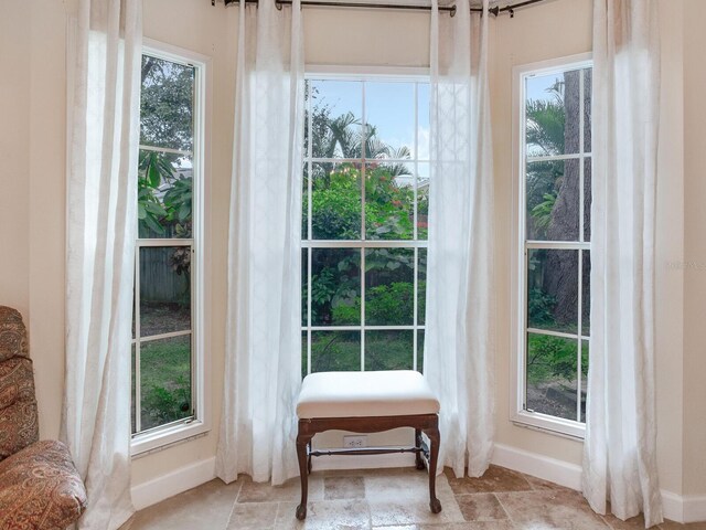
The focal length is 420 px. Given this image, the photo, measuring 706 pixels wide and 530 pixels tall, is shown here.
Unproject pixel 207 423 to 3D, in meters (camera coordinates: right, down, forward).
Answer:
(-0.80, 0.88, 2.33)

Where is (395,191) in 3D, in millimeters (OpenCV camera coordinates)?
(257, -443, 2547)

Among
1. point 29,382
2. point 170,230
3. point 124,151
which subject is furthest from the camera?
point 170,230

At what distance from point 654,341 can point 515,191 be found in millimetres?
1027

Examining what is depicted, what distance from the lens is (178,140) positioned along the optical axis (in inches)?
89.6

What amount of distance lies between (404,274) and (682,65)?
1.68 m

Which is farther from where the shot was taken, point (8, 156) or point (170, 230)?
point (170, 230)

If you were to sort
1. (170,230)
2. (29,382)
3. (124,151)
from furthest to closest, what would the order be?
1. (170,230)
2. (124,151)
3. (29,382)

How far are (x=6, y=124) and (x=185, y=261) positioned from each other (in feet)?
3.13

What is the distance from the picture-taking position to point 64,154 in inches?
73.0

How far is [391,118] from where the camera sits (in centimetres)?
253

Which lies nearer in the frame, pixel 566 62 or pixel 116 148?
pixel 116 148

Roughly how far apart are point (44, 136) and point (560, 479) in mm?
3048

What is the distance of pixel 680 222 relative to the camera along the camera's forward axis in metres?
1.98

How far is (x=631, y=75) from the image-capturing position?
2.01 metres

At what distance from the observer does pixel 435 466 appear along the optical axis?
2037 millimetres

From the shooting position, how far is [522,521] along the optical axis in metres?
2.00

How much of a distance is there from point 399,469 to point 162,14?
276 centimetres

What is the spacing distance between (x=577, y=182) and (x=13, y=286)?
9.16 ft

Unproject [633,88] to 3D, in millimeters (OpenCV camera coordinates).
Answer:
(1335, -837, 2004)

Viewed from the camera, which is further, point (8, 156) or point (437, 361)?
point (437, 361)

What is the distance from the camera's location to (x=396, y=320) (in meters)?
2.56

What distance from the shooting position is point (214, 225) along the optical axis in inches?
92.2
